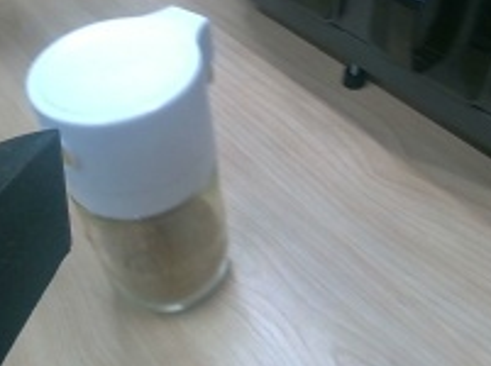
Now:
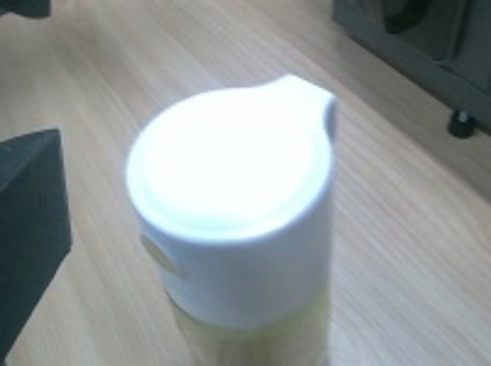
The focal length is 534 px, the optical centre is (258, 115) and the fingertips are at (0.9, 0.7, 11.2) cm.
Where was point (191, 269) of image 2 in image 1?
[85, 157]
